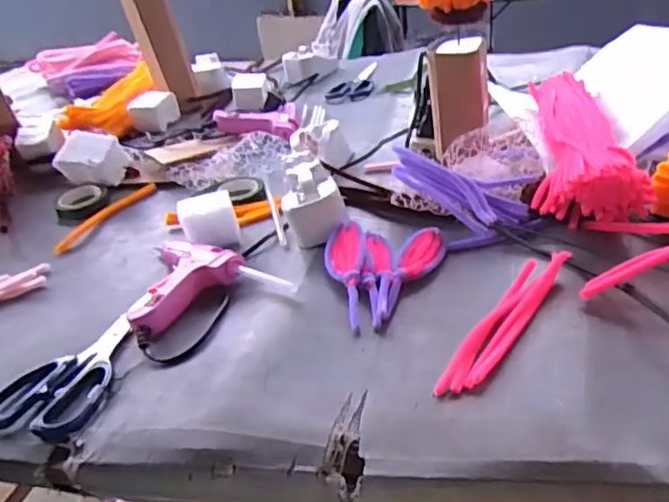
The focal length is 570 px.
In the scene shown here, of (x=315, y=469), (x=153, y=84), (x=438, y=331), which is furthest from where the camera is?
(x=153, y=84)

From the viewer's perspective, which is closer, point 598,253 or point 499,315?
point 499,315

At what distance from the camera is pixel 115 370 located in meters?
0.46

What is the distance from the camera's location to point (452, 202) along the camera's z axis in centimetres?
53.7

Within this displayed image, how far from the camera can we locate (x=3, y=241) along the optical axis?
27.21 inches

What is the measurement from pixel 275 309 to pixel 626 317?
0.907 feet

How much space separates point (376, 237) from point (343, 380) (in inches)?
6.98

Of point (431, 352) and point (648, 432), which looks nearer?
point (648, 432)

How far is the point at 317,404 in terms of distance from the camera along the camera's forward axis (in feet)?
1.24

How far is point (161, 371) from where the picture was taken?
18.00 inches

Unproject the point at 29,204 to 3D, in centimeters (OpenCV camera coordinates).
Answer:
(-33.4, -4.5, 72.7)

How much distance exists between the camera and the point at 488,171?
0.56 metres

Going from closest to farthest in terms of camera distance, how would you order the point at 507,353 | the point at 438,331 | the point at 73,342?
the point at 507,353
the point at 438,331
the point at 73,342

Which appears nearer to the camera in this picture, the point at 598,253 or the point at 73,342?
the point at 598,253

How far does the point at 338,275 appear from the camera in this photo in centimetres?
48.5

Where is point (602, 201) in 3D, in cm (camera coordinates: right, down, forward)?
(23.3, -4.3, 47.1)

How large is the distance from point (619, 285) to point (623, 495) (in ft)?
0.57

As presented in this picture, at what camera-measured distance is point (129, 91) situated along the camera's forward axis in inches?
38.06

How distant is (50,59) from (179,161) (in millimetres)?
528

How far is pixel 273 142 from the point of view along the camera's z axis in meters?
0.77

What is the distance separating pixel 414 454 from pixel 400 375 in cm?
7.2

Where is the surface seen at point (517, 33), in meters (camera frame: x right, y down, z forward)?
(0.742, -0.855, 2.296)

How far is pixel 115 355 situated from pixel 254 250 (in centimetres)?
15.8
